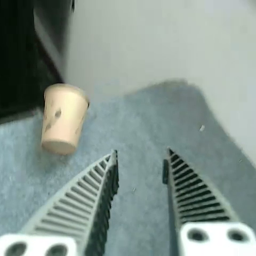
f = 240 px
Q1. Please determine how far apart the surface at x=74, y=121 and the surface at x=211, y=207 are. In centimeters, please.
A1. 30.1 centimeters

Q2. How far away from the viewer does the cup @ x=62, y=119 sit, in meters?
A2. 0.357 meters

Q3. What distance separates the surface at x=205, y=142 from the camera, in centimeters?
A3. 46.3 centimeters

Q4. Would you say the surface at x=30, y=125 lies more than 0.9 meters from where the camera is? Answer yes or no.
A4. No

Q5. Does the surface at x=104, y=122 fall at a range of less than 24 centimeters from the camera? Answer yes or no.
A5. No

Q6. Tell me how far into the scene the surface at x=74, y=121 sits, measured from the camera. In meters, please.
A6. 0.366 meters

